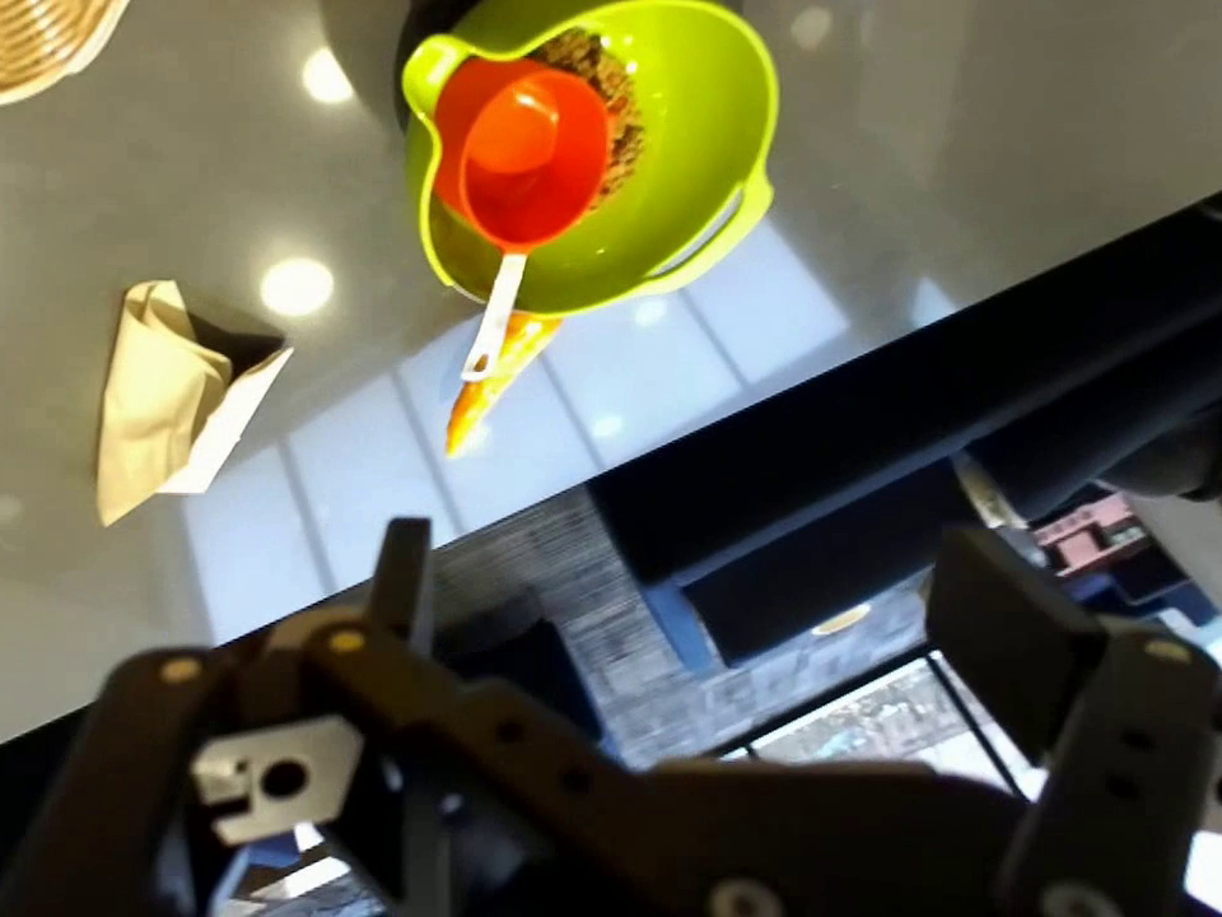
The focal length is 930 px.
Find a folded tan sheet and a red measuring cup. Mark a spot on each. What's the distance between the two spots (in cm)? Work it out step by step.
Folded tan sheet: at (152, 408), depth ≈ 56.3 cm
Red measuring cup: at (533, 153), depth ≈ 49.1 cm
Difference across the image ≈ 26.3 cm
Depth difference = 56.3 - 49.1 = 7.2 cm
Distance = sqrt(difference across the image^2 + depth difference^2) = sqrt(26.3^2 + 7.2^2) = 27.3 cm
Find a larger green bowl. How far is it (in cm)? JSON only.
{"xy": [707, 166], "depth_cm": 50.9}
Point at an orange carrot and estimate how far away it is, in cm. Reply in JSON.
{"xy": [474, 413], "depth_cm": 65.9}
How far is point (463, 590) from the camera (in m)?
2.132
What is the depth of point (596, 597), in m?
2.394
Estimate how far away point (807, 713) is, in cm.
338.2
